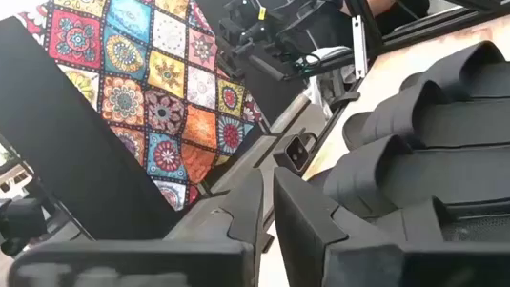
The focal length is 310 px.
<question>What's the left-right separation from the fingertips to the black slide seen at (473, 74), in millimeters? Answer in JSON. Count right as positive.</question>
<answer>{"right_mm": 278}</answer>
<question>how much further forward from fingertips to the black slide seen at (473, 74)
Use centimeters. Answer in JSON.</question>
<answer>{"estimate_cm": 28.2}</answer>
